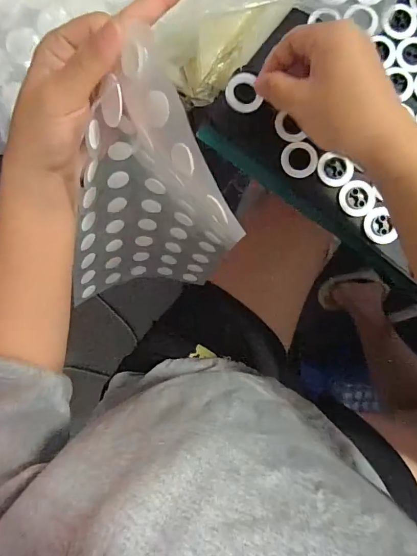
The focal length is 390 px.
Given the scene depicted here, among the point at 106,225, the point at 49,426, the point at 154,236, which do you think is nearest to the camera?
the point at 49,426

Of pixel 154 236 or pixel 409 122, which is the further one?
pixel 154 236

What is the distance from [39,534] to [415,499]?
57.4 cm

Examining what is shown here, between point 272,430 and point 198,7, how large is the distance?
13.27 inches

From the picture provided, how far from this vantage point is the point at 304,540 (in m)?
0.223

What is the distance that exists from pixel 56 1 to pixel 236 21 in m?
0.141

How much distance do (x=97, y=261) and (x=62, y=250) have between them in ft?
0.299

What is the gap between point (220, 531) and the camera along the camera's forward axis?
0.702 feet

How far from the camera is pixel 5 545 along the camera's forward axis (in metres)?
0.174

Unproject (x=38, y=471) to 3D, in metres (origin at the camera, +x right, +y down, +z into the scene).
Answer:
(-0.098, 0.112, 0.226)

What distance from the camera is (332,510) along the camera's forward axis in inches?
9.55

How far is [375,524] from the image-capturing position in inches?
9.36

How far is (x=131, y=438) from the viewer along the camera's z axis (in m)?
0.253

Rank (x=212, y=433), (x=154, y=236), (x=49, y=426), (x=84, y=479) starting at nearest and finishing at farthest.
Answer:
(x=84, y=479)
(x=212, y=433)
(x=49, y=426)
(x=154, y=236)

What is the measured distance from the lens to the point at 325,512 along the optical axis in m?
0.242

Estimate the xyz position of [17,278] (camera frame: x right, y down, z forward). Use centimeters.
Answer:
(-13.9, 0.0, 28.4)

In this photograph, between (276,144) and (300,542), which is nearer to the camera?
(300,542)

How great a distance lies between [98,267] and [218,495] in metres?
0.248

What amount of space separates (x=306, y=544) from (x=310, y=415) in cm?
21.8

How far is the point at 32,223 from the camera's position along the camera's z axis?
0.865ft

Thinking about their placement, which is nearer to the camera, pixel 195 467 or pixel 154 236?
pixel 195 467

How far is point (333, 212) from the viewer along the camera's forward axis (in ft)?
1.035

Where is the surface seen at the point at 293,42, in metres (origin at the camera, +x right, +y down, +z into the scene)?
(0.054, -0.150, 0.249)
